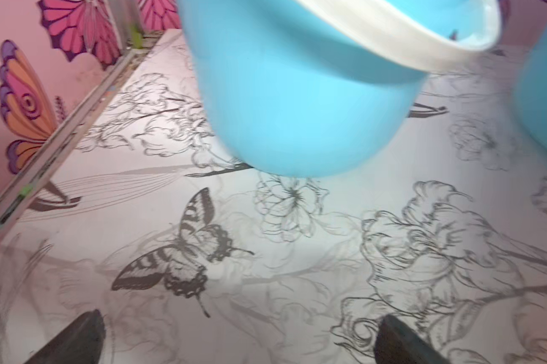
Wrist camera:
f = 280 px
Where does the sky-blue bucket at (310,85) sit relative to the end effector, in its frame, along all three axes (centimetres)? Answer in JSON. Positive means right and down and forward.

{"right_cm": 3.6, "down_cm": -5.9, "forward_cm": 8.2}

